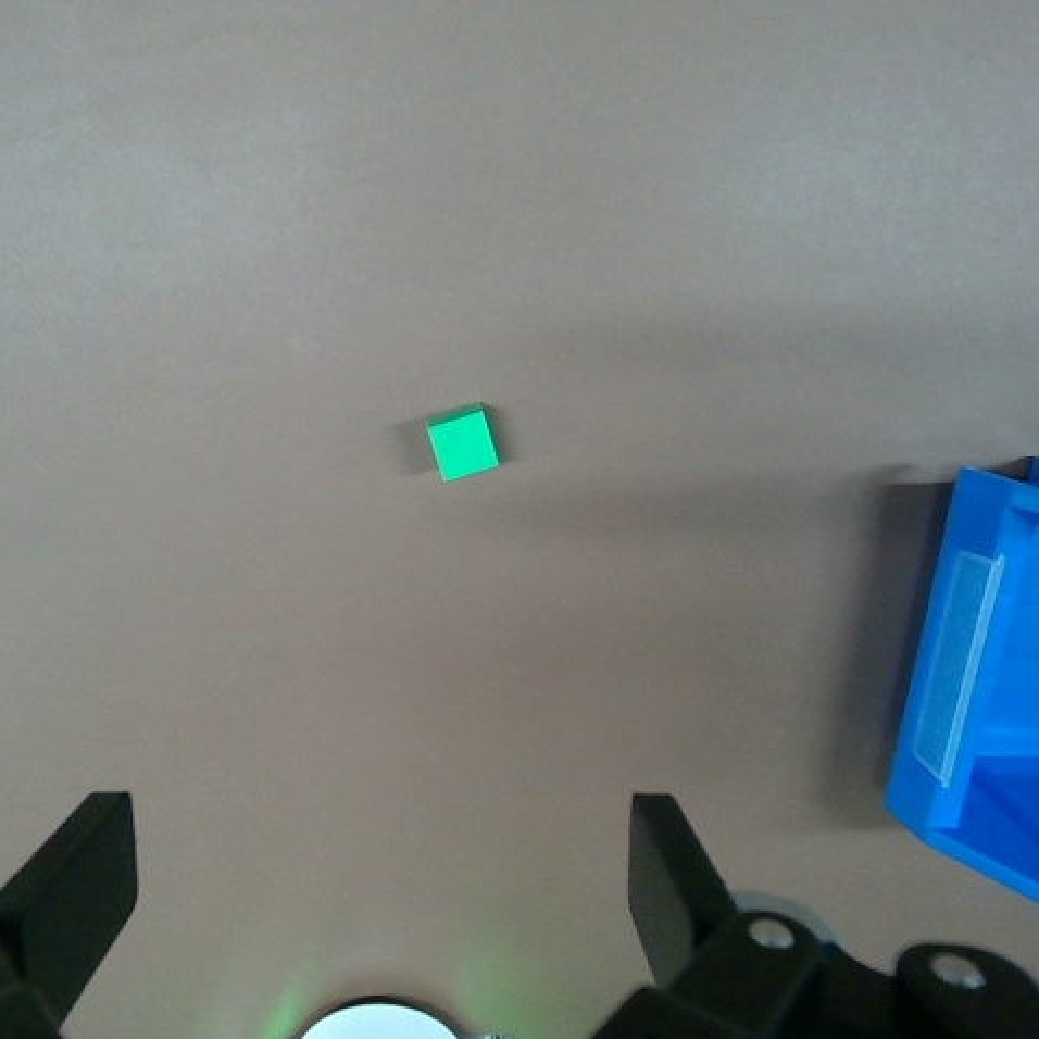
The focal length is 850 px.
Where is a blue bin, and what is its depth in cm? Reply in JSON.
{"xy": [1007, 777], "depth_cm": 59.2}
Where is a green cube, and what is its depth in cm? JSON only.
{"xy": [461, 440], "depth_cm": 51.3}
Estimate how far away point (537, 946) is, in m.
0.661
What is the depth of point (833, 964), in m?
0.102
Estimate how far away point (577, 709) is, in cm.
59.6
